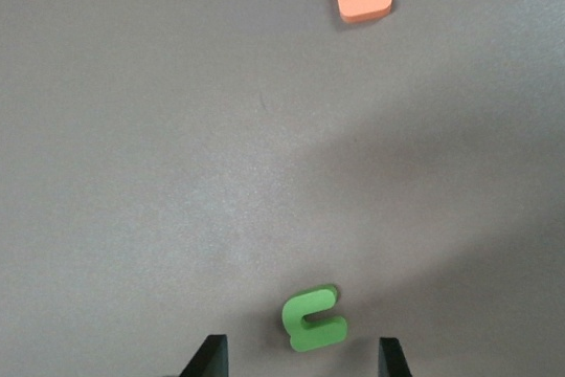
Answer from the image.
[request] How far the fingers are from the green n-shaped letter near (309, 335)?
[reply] The green n-shaped letter near (309, 335) is 13 millimeters away.
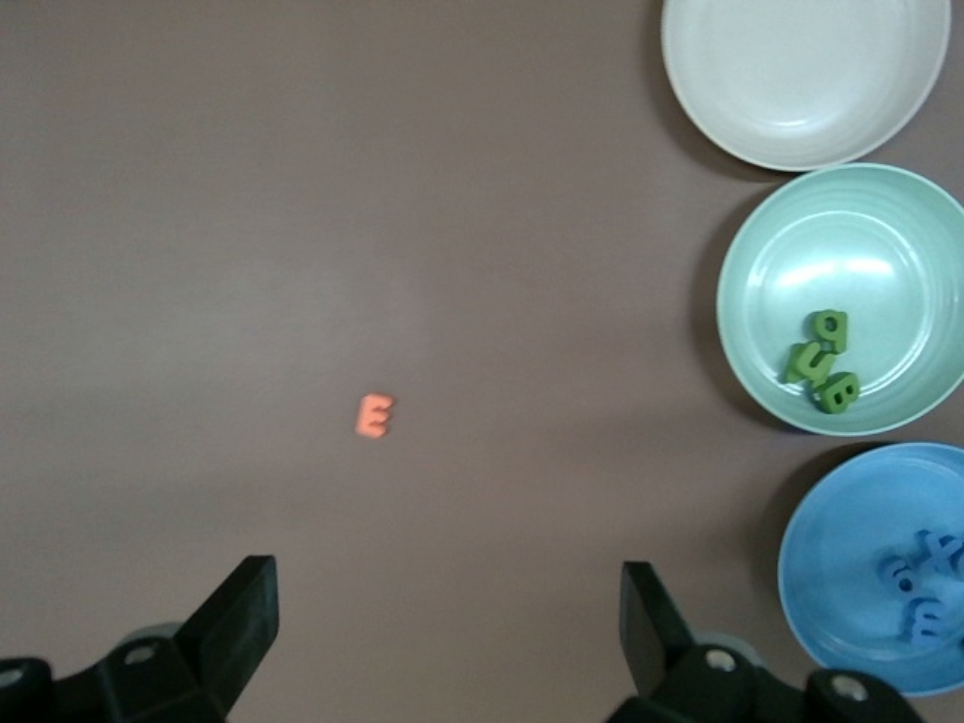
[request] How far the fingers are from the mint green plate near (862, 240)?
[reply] The mint green plate near (862, 240) is 433 millimeters away.
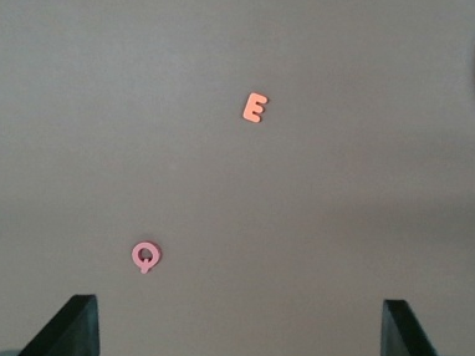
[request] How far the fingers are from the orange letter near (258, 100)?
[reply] The orange letter near (258, 100) is 409 millimeters away.
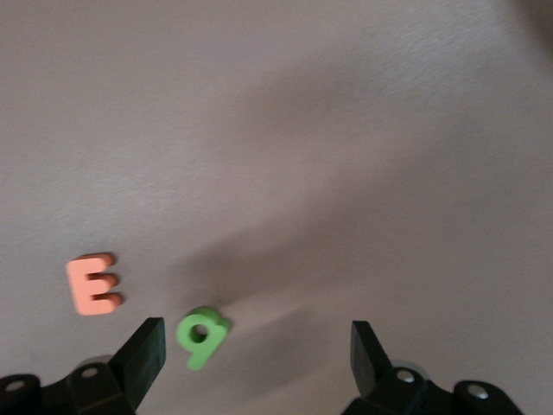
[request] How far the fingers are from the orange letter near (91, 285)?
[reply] The orange letter near (91, 285) is 93 millimeters away.
